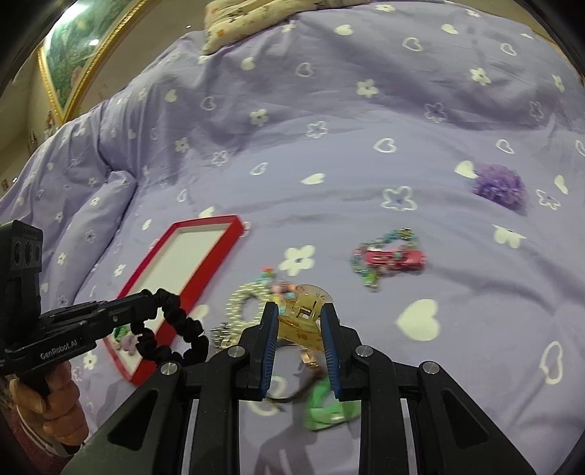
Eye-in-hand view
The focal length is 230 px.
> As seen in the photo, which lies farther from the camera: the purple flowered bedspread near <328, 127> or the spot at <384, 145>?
the purple flowered bedspread near <328, 127>
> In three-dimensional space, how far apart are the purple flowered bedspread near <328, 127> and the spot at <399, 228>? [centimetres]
About 28.9 centimetres, straight-line.
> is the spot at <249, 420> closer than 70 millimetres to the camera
No.
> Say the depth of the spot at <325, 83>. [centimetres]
Estimated at 38.1 centimetres.
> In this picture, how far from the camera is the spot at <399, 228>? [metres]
About 0.231 metres from the camera.
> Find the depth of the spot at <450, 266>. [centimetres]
The camera is 17.6 centimetres from the spot at <450, 266>.
